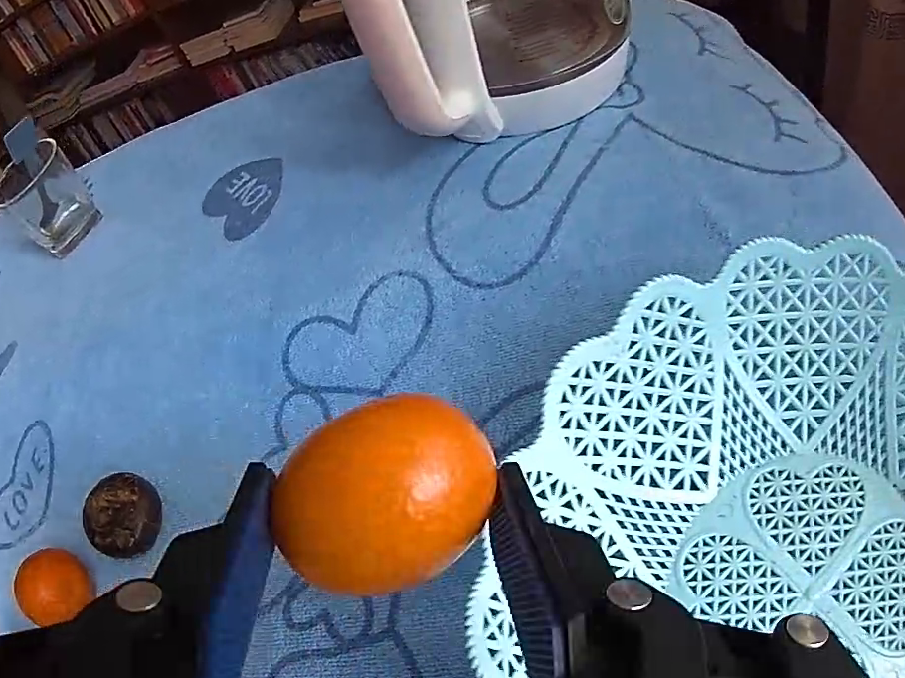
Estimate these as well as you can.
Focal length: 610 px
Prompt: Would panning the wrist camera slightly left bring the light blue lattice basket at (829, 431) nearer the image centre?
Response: No

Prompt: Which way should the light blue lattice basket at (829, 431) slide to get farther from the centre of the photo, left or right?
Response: Right

